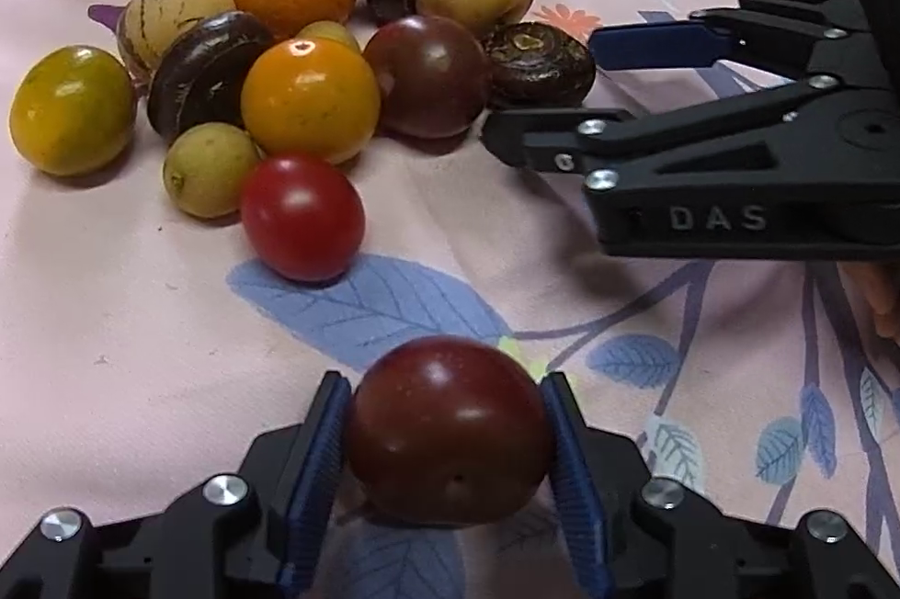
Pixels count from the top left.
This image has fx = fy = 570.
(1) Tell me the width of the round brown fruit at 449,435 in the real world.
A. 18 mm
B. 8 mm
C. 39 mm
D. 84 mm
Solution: C
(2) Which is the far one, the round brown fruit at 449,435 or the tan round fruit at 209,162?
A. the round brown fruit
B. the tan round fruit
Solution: B
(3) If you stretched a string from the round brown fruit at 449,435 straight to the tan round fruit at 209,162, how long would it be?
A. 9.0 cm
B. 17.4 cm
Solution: A
